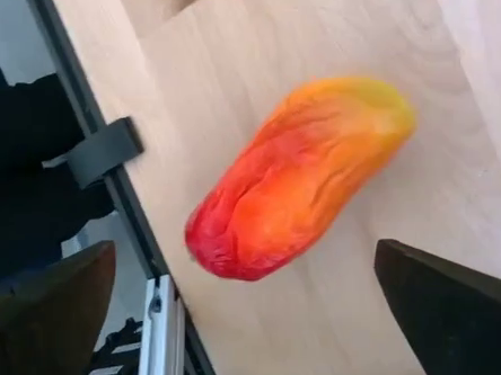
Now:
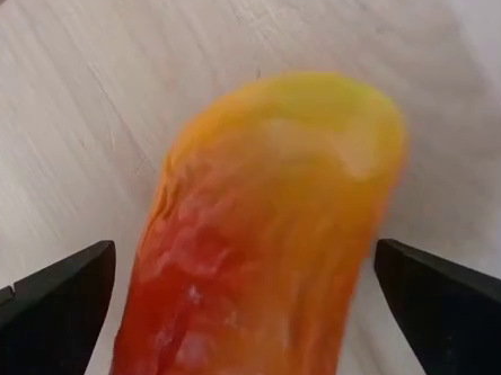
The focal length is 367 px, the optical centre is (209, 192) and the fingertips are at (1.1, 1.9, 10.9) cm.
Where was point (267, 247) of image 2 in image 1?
[322, 151]
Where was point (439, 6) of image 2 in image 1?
[447, 39]
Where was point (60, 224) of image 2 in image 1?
[191, 145]
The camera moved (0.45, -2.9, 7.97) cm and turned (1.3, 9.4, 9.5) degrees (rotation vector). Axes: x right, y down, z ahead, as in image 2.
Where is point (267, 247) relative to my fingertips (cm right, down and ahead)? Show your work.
Same point in image 1: (322, 151)
Lens distortion: small
Corrected for the turn = (322, 151) rotated by (-1.3, -9.4, -9.5) degrees = (252, 148)
Parallax in y = 148 - 247 = -99 px
Pixels from centre = 148 - 192 = -44 px
Depth = (focal length × move down - pixels from centre × move ahead) / parallax = (367 × (-2.9) - (-44) × 7.97) / (-99) = (-1064.3 - (-350.68)) / (-99) = -713.62 / (-99) = 7.2 cm
Right of the camera = (x - centre x) × depth / focal length = (267 - 209) × 7.2 / 367 = 1.1 cm
Down from the camera = (y - centre y) × depth / focal length = (247 - 192) × 7.2 / 367 = 1.1 cm
From the fingertips = (right, down, depth) - fingertips = (1.1, 1.1, 7.2) - (1.1, 1.9, 10.9) = (0.0, -0.8, -3.7) cm
Between the fingers? no
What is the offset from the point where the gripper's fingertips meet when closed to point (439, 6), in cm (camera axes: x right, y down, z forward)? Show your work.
Same point in image 1: (447, 39)
Lens distortion: small
Corrected for the turn = (447, 39) rotated by (-1.3, -9.4, -9.5) degrees = (343, 31)
Parallax in x = 343 - 439 = -96 px
Pixels from centre = 343 - 209 = 134 px
Depth = (focal length × move right - pixels from centre × move ahead) / parallax = (367 × 0.45 - 134 × 7.97) / (-96) = (165.15 - 1067.98) / (-96) = -902.83 / (-96) = 9.4 cm
Right of the camera ≈ 6.0 cm
Down from the camera ≈ -4.9 cm
From the fingertips = (right, down, depth) - fingertips = (6.0, -4.9, 9.4) - (1.1, 1.9, 10.9) = (4.9, -6.8, -1.5) cm
Between the fingers? no
